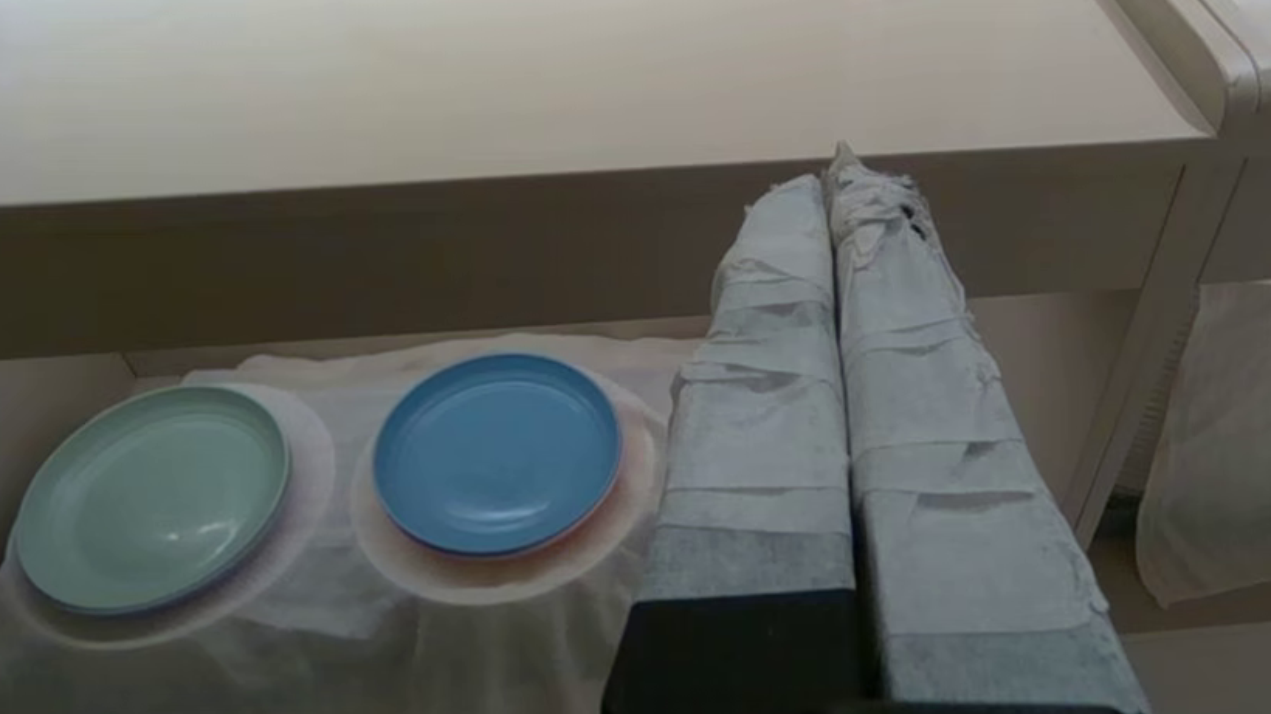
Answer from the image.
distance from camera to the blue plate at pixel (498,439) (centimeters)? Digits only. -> 81.4
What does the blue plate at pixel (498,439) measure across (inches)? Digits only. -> 7.6
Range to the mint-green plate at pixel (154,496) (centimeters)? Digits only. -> 77.4
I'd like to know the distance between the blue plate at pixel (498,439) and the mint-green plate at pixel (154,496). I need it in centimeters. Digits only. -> 26.6
